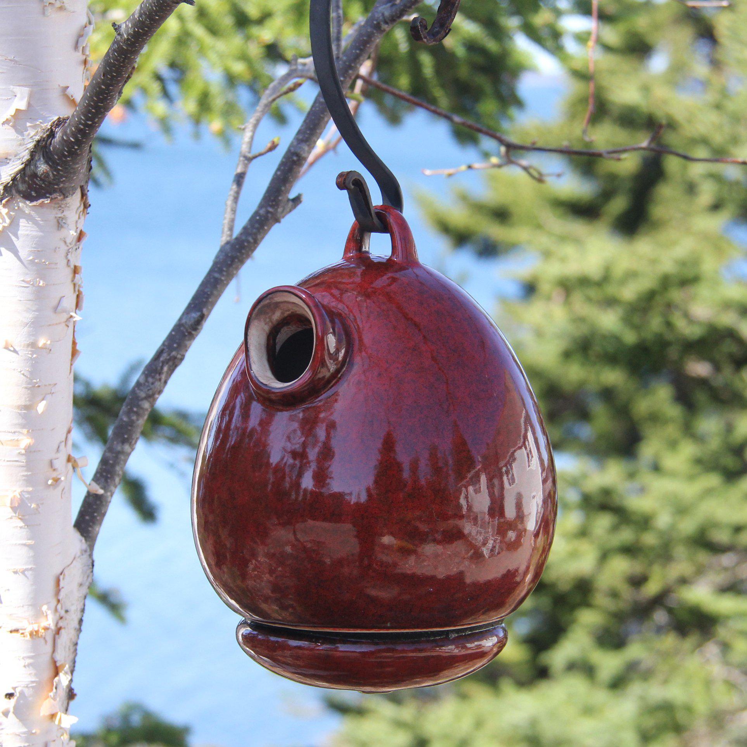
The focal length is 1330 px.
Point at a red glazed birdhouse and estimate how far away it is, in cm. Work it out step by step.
Pixel: (372, 476)
Edge pixels: (372, 689), (383, 207)
Size in pixels = √((383 - 372)² + (689 - 207)²) = 482 px
Real size ≈ 22.5 cm
Depth = focal length × real size / size in pixels = 1330 × 22.5 / 482 = 62.1 cm
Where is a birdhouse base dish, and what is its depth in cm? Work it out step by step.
Pixel: (370, 656)
Edge pixels: (245, 651), (494, 656)
Size in pixels = √((494 - 245)² + (656 - 651)²) = 249 px
Real size ≈ 11.8 cm
Depth = focal length × real size / size in pixels = 1330 × 11.8 / 249 = 63.0 cm
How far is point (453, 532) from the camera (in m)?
0.61
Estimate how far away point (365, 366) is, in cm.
61.5
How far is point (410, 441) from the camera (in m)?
0.61
